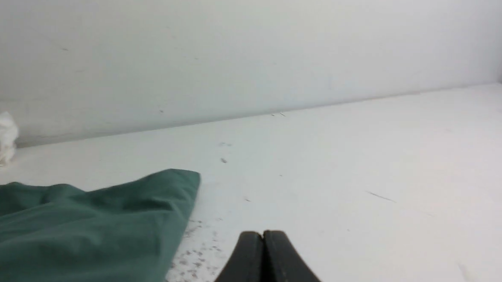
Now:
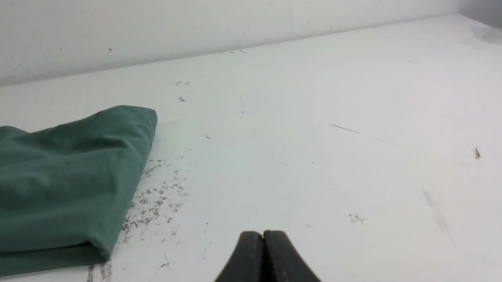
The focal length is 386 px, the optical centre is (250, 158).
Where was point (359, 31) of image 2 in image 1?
[397, 97]
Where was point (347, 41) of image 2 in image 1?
[384, 106]
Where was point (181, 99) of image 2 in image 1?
[223, 160]
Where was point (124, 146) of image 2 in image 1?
[170, 209]
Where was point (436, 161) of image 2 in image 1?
[477, 237]
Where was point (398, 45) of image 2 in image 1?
[437, 112]
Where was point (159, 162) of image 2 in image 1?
[200, 223]
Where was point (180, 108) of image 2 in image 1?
[221, 170]
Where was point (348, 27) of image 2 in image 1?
[386, 92]
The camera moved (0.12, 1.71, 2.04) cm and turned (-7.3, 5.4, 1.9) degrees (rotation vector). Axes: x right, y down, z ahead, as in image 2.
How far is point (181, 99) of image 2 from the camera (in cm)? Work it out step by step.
In image 1: (223, 160)
Lens distortion: small
Corrected for the turn = (223, 160) rotated by (7.3, -5.4, -1.9) degrees = (185, 112)
Shift in y = 112 − 99 = 13 px
Pixels from centre = 112 − 158 = -46 px
Depth = (focal length × move down − pixels from centre × move ahead) / shift = (386 × 1.71 − (-46) × 2.04) / 13 = (660.06 − (-93.84)) / 13 = 753.9 / 13 = 58.0 cm
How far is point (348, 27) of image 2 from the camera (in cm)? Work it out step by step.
In image 1: (386, 92)
Lens distortion: small
Corrected for the turn = (386, 92) rotated by (7.3, -5.4, -1.9) degrees = (347, 39)
Shift in y = 39 − 27 = 12 px
Pixels from centre = 39 − 158 = -119 px
Depth = (focal length × move down − pixels from centre × move ahead) / shift = (386 × 1.71 − (-119) × 2.04) / 12 = (660.06 − (-242.76)) / 12 = 902.82 / 12 = 75.2 cm
